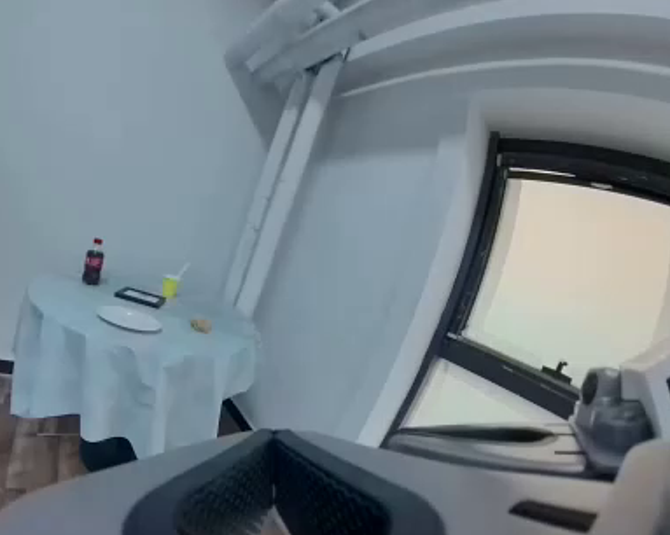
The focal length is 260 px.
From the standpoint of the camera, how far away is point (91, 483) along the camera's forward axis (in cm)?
3.8

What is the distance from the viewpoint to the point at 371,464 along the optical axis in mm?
74

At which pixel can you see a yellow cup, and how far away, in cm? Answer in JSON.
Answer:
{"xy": [170, 284], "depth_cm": 87.0}

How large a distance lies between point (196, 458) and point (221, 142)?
1621 mm

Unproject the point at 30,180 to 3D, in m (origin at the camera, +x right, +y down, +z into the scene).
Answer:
(-1.311, -0.470, 0.687)

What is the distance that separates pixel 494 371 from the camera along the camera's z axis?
0.927 m

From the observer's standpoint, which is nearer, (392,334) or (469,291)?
(392,334)

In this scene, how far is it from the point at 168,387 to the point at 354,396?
66.4 cm

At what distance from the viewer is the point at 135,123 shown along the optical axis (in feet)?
3.300

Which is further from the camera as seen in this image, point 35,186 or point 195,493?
point 35,186

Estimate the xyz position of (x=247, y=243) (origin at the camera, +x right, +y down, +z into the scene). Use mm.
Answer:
(-410, -120, 1216)

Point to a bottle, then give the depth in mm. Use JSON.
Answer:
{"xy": [95, 263], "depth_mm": 640}

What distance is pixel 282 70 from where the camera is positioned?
50.56 inches

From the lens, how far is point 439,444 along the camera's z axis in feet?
0.400

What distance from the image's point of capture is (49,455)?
0.473 meters

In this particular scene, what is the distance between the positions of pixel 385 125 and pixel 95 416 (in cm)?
144.7

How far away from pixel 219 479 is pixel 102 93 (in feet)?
5.239

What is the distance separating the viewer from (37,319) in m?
0.358

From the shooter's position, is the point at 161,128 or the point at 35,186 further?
the point at 161,128
